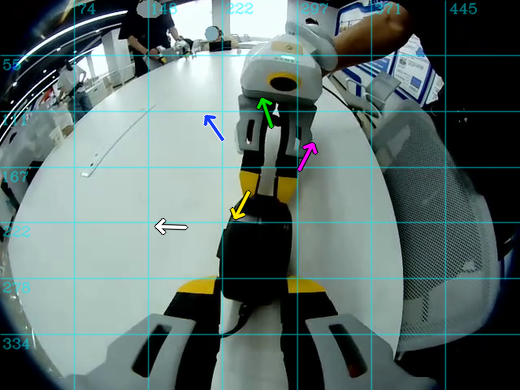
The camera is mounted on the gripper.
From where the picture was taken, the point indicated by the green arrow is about 155mm away.
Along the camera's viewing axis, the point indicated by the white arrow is 193mm out.
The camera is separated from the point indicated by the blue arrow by 346mm.
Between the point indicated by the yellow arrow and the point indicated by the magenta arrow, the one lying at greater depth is the point indicated by the magenta arrow.
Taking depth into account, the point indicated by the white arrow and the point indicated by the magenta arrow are 289mm apart.
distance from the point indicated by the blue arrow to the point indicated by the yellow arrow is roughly 326mm
